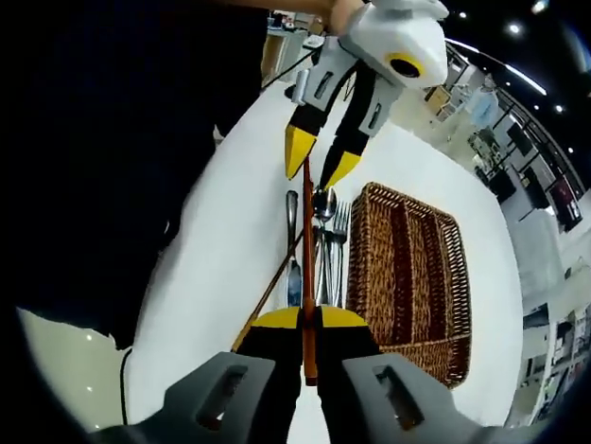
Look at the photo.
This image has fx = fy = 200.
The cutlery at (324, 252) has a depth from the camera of 11.3 inches.
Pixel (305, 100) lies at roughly 5.5 inches from the camera.
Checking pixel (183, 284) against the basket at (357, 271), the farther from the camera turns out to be the basket at (357, 271).
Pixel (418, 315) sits 10.3 inches from the camera.
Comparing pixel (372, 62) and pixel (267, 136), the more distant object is pixel (267, 136).
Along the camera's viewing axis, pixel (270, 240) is 11.0 inches out.
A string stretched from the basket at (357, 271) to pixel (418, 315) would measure 5.8 inches.
